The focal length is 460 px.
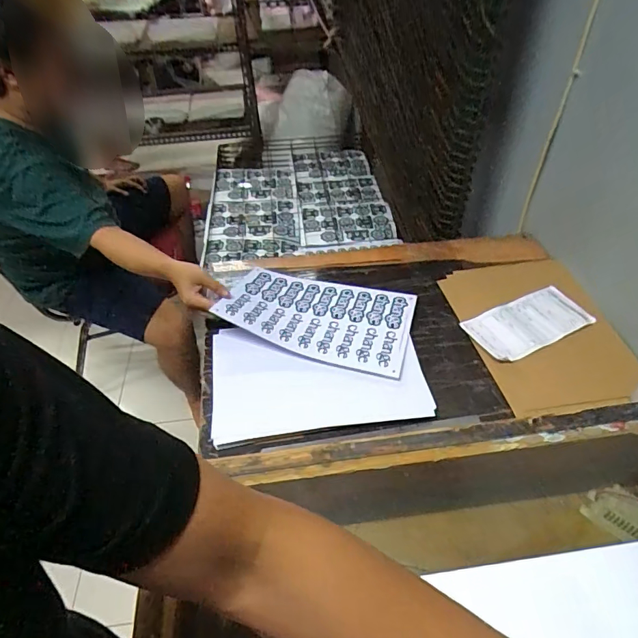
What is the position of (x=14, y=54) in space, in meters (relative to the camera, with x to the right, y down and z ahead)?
(-0.588, -0.510, 0.887)

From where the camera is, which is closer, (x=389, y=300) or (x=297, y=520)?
(x=297, y=520)

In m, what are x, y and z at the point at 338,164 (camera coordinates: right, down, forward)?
(0.089, -0.706, 2.093)

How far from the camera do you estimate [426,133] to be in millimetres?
1117

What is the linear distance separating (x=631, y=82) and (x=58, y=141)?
3.868 feet

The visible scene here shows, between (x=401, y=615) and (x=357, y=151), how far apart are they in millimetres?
2027

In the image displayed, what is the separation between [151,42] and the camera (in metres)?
2.11

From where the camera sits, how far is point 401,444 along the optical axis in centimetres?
49.9

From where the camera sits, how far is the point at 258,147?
2.20 metres

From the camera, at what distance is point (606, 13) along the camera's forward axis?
706mm

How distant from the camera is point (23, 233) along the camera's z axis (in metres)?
1.06

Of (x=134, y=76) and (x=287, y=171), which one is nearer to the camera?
(x=134, y=76)

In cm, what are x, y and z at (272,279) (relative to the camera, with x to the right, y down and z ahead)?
(-9.4, -7.9, 92.4)

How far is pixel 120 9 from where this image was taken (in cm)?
228.6

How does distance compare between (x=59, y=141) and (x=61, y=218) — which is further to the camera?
(x=59, y=141)

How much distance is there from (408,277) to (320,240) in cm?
71.0

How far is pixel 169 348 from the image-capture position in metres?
1.33

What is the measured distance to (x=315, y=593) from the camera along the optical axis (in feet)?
0.91

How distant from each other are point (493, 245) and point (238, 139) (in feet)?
5.18

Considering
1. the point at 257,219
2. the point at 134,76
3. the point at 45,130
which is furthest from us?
the point at 257,219

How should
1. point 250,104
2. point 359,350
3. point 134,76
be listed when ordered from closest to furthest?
1. point 359,350
2. point 134,76
3. point 250,104

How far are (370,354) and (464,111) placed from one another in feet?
1.95

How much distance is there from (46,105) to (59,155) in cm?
11.3
